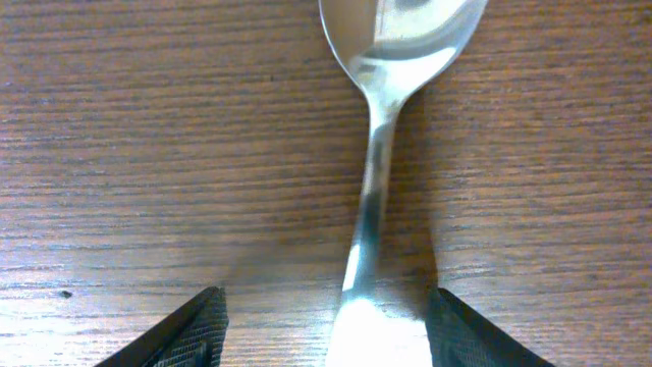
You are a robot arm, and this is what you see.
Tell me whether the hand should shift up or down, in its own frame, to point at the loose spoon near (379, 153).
Up

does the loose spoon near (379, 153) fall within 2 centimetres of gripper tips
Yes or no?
No

